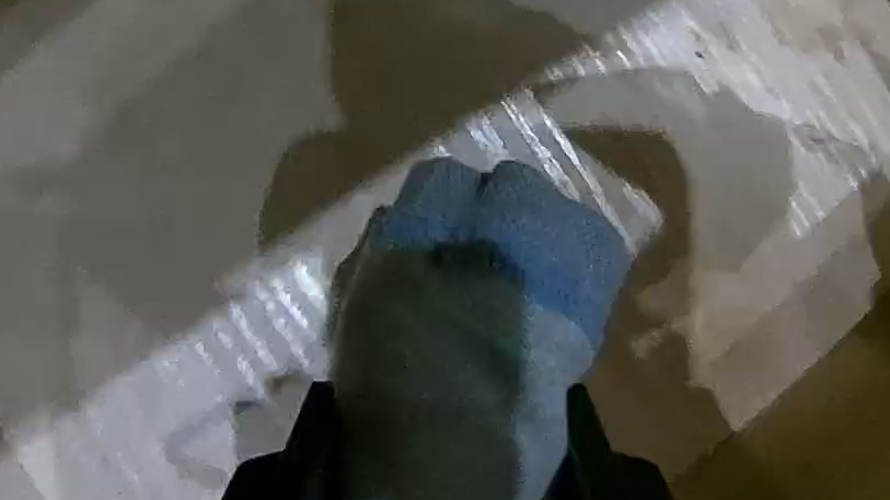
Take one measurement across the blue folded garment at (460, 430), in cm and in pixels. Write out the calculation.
True span ~ 3.3 cm
Opposite edges: (339, 400), (563, 456)
Span in the image = sqrt((563 - 339)**2 + (456 - 400)**2) = 231 px
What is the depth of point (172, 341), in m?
0.151
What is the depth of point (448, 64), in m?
0.159
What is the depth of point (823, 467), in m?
0.118
